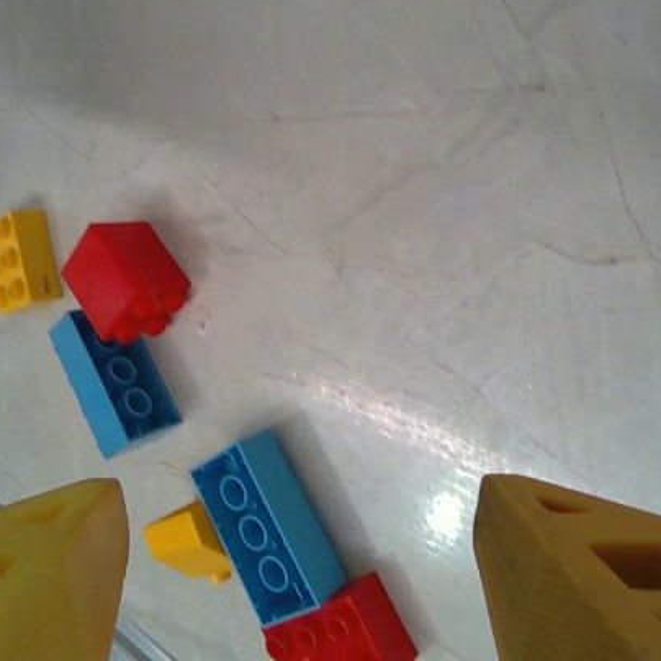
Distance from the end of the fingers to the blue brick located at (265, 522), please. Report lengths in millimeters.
It measures 155 mm.

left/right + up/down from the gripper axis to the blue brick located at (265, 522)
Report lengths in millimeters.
It's 10 mm to the left and 115 mm down in the gripper's frame.

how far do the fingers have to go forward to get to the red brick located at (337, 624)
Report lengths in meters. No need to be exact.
Estimated 0.08 m.

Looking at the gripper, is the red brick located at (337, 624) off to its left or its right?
Right.

